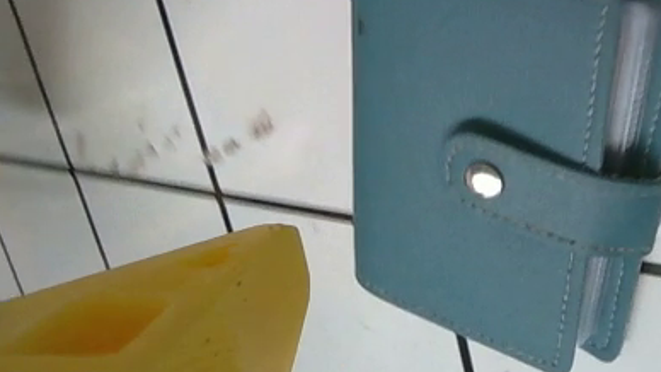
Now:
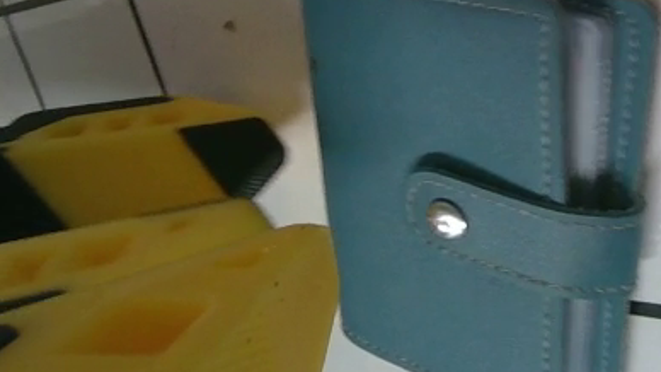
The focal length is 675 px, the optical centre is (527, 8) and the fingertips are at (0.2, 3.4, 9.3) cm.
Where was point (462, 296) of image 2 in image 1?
[487, 250]
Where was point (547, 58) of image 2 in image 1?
[601, 39]
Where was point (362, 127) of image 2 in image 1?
[404, 89]
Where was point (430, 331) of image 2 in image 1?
[449, 283]
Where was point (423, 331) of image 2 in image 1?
[442, 282]
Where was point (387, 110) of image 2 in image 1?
[432, 76]
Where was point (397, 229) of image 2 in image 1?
[432, 186]
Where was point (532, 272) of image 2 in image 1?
[562, 231]
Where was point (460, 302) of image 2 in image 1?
[485, 257]
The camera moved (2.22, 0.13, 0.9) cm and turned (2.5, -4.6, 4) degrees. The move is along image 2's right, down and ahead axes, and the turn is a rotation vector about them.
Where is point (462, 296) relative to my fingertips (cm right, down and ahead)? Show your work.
In image 1: (487, 250)
Lens distortion: small
Without the rotation = (487, 250) rotated by (-2.5, 4.6, -4) degrees = (559, 284)
Disparity in x = 559 − 462 = 97 px
Pixels from centre = 559 − 527 = 32 px
Depth = (focal length × move right − pixels from centre × move ahead) / disparity = (675 × 2.22 − 32 × 0.9) / 97 = (1498.5 − 28.8) / 97 = 1469.7 / 97 = 15.2 cm
Right of the camera = (x − centre x) × depth / focal length = (462 − 527) × 15.2 / 675 = -1.5 cm
Down from the camera = (y − centre y) × depth / focal length = (296 − 8) × 15.2 / 675 = 6.5 cm
From the fingertips = (right, down, depth) − fingertips = (-1.5, 6.5, 15.2) − (0.2, 3.4, 9.3) = (-1.7, 3.1, 5.9) cm
Is that point where the fingertips would close? no
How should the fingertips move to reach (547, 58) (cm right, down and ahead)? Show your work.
In image 1: (601, 39)
Lens distortion: small
Without the rotation = (601, 39) rotated by (-2.5, 4.6, -4) degrees = (660, 62)
Disparity in x = 660 − 547 = 113 px
Pixels from centre = 660 − 527 = 133 px
Depth = (focal length × move right − pixels from centre × move ahead) / disparity = (675 × 2.22 − 133 × 0.9) / 113 = (1498.5 − 119.7) / 113 = 1378.8 / 113 = 12.2 cm
Right of the camera = (x − centre x) × depth / focal length = (547 − 527) × 12.2 / 675 = 0.4 cm
Down from the camera = (y − centre y) × depth / focal length = (58 − 8) × 12.2 / 675 = 0.9 cm
From the fingertips = (right, down, depth) − fingertips = (0.4, 0.9, 12.2) − (0.2, 3.4, 9.3) = (0.2, -2.5, 2.9) cm
Is that point where the fingertips would close? no
